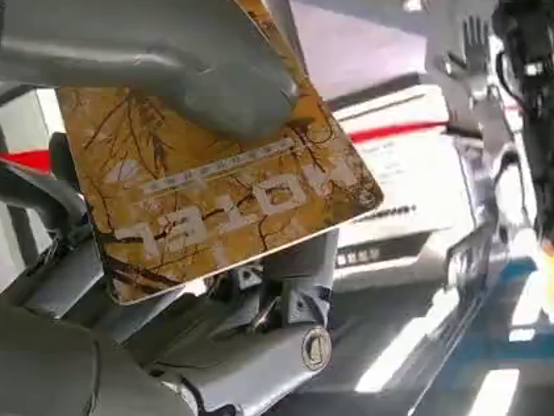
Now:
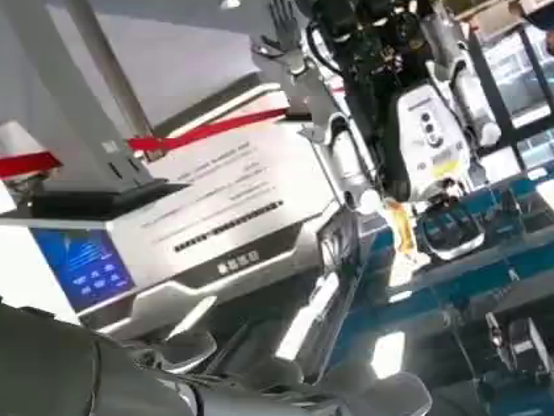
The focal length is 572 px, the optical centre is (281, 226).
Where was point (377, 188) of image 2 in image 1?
[534, 229]
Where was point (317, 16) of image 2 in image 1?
[512, 42]
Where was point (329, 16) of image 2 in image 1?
[525, 43]
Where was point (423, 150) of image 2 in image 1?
out of view
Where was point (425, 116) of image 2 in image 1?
out of view
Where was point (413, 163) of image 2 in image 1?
out of view
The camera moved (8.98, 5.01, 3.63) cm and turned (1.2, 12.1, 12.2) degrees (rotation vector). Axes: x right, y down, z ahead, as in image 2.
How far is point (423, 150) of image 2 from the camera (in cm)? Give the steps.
Same point in image 1: out of view, so can't triangulate
Estimated depth ≈ 195.5 cm
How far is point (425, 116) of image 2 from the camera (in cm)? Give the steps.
Same point in image 1: out of view, so can't triangulate
Estimated depth ≈ 195.6 cm
